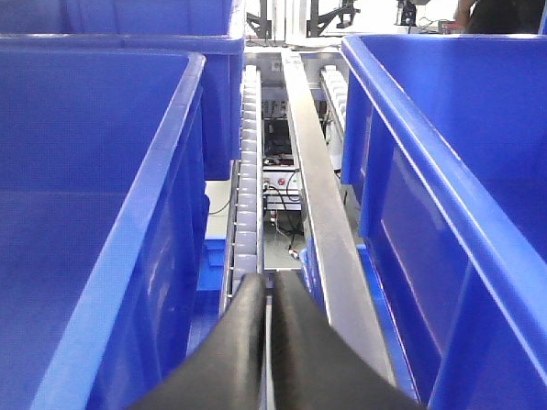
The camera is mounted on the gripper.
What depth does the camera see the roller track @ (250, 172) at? Looks like 59.3 cm.
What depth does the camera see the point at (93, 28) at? Looks like 87.7 cm.
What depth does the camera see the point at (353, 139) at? Looks like 48.2 cm.
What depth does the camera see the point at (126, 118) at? Looks like 45.5 cm.
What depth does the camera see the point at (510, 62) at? Looks like 47.0 cm.
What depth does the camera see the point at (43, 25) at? Looks like 76.7 cm.
